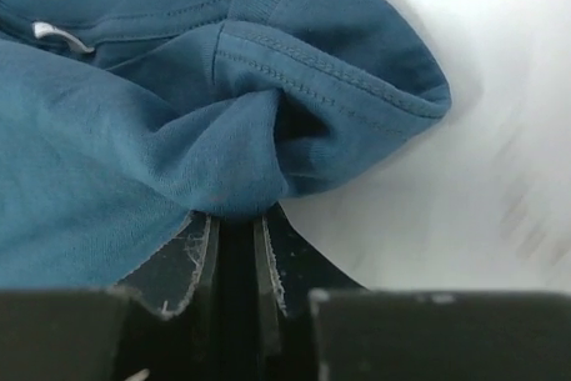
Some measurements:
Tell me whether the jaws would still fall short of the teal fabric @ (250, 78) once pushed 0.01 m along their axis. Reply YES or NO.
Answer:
YES
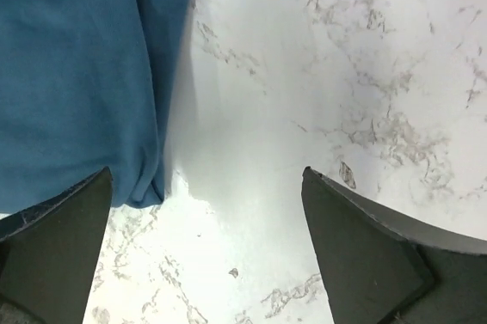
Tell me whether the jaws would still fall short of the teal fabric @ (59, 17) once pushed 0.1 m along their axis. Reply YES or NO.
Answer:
NO
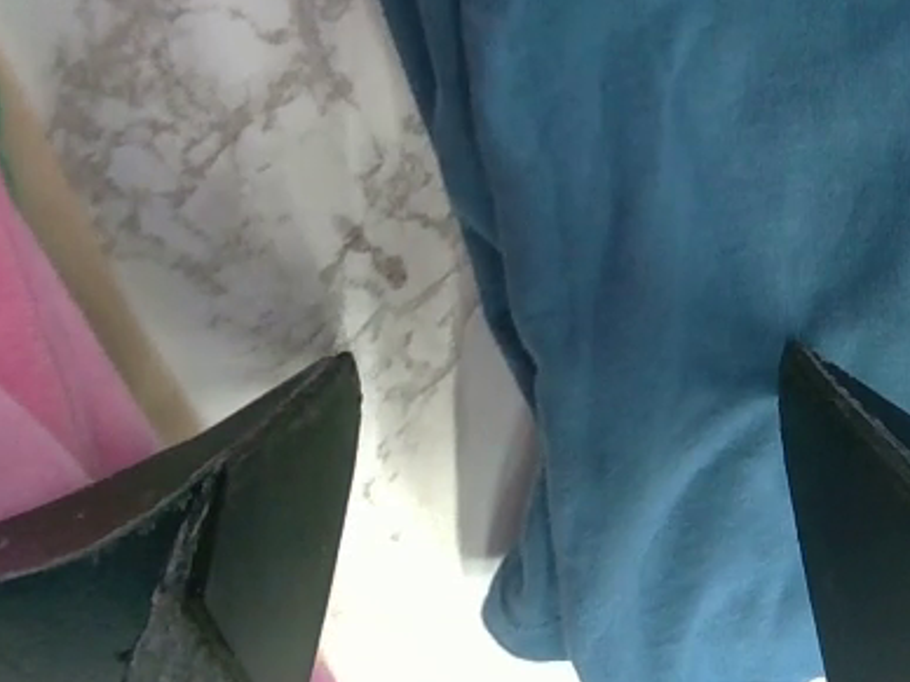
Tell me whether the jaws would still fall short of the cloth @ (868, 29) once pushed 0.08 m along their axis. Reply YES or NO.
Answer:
NO
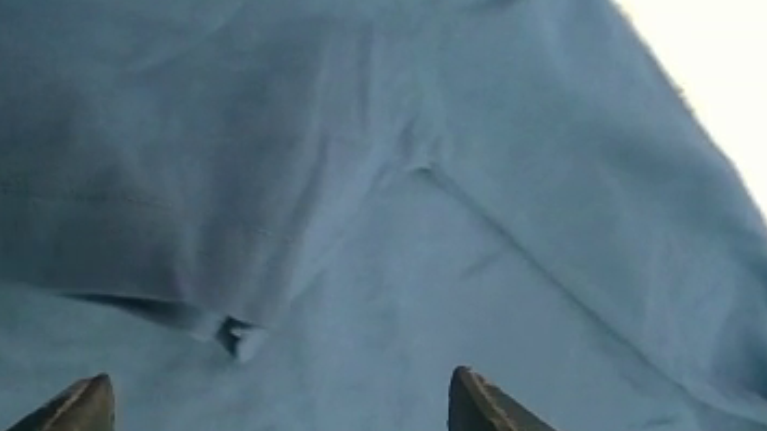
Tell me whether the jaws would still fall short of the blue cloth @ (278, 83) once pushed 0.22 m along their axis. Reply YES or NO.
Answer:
NO
